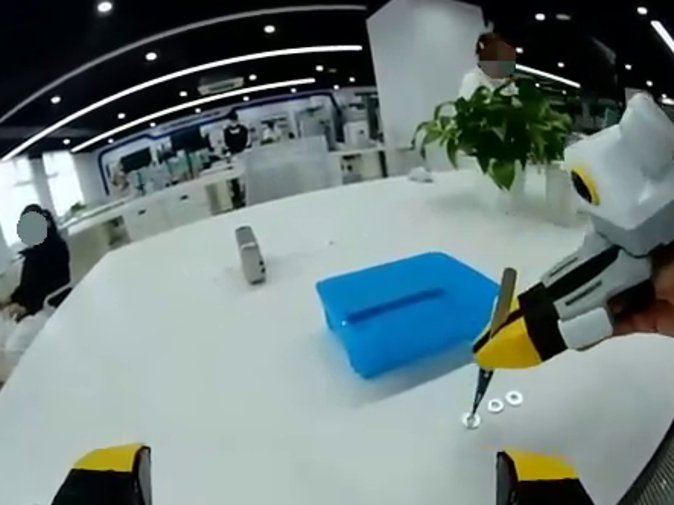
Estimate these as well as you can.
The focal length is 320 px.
what's the real distance the spot at pixel (113, 146) to the spot at pixel (312, 377)
Reply in plain English.
Measured in 3D, the distance from the spot at pixel (113, 146) to the spot at pixel (312, 377) is 609.6cm.
Where in the image can you see the blue container? It may not be in the frame, in which case answer 'N/A'.
(393, 350)
Find any washers and give the pixel. It may not be in the frame, in which case answer 'N/A'.
(496, 403)
Length of the straight line joining the spot at pixel (437, 297) and the spot at pixel (344, 461)? Reply in plain English.
A string stretched from the spot at pixel (437, 297) to the spot at pixel (344, 461) would measure 24.5cm.
